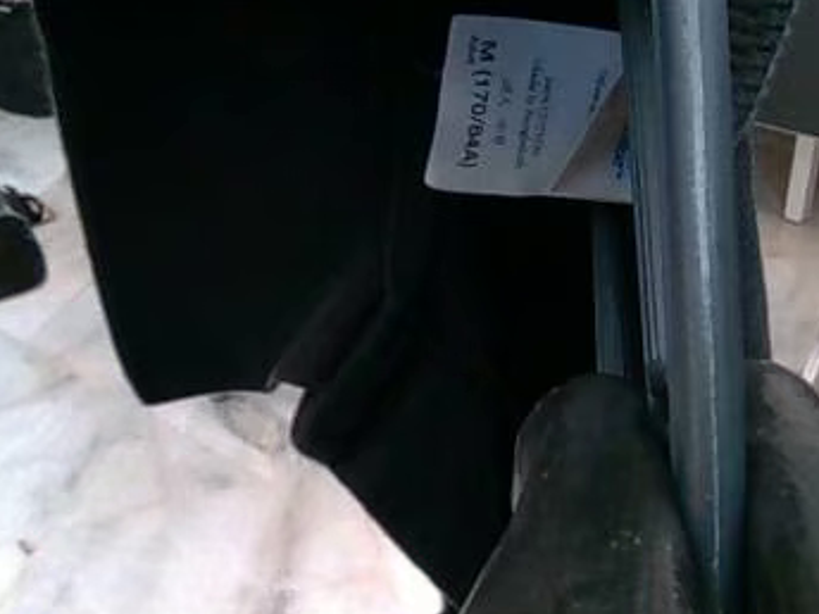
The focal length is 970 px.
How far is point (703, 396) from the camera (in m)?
0.07
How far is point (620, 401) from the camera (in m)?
0.08
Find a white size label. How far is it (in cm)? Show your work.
Pixel: (529, 108)
Endpoints: (527, 195), (538, 22)
Span in pixels = √((538 - 527)² + (195 - 22)²) = 173 px
Real span ≈ 2.1 cm
Distance from the camera = focal length · real span / span in pixels = 970 · 2.1 / 173 = 11.8 cm
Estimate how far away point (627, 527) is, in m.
0.06
